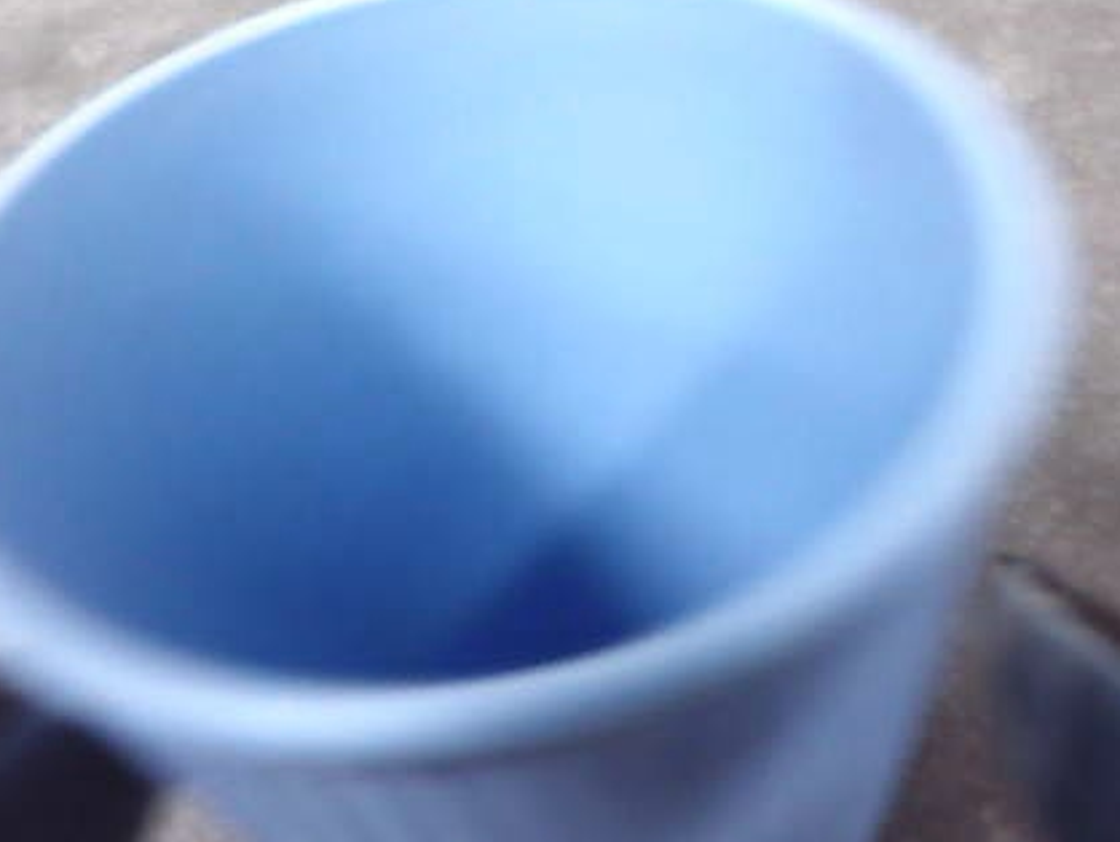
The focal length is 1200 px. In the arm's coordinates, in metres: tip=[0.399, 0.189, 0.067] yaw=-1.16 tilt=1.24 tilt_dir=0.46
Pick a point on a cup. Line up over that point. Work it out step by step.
Cup: at (467, 416)
Spot straight below the gripper: (643, 818)
Gap right in the image ~ -0.013 m
Gap up in the image ~ 0.011 m
Image right, in the arm's axes = (cos(yaw), sin(yaw)) = (cos(-1.16), sin(-1.16)) = (0.399, -0.917)
Image up, in the arm's axes = (-sin(yaw), cos(yaw)) = (0.917, 0.399)
Move = gap right * image right + gap up * image up = -0.013 * (0.399, -0.917) + 0.011 * (0.917, 0.399) = (0.005, 0.016) m
Target = tip + move = (0.399, 0.189) + (0.005, 0.016) = (0.404, 0.205) m
Length of the move = sqrt(0.005**2 + 0.016**2) = 0.017 m
Lined up already (within 0.02 m)? 0.017 < 0.02, so yes
